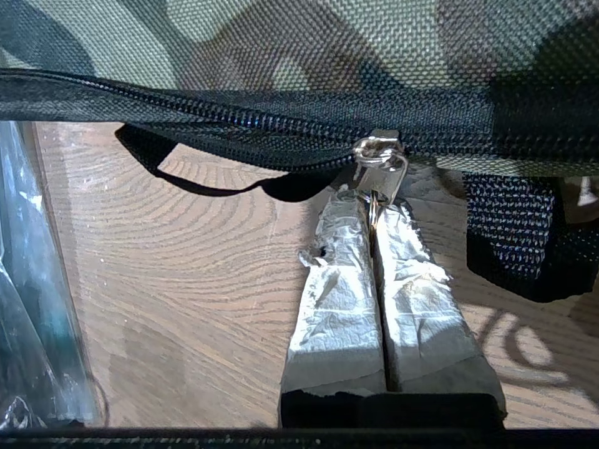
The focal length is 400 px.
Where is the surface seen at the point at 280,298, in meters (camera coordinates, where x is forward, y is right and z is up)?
(0.315, -0.014, -0.058)

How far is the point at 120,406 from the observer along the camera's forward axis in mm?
491

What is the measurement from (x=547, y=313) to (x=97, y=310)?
449 millimetres

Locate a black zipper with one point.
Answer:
[233, 120]

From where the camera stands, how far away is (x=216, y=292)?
1.161 ft

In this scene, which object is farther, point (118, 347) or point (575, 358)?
point (118, 347)

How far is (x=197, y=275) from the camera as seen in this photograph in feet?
1.190

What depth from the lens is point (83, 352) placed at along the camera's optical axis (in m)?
0.504

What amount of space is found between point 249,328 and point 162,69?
0.263 metres

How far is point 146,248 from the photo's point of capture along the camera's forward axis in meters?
0.395

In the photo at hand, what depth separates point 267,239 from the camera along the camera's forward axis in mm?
310

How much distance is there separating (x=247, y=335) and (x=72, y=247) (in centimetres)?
25.1

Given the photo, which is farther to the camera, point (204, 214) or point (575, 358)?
point (204, 214)

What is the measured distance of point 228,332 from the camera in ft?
1.169

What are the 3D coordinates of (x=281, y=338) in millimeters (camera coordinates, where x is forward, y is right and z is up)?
(323, -14, -91)

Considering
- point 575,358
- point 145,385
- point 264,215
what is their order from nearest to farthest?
point 575,358
point 264,215
point 145,385

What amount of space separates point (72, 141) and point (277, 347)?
0.296m

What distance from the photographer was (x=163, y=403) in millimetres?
438
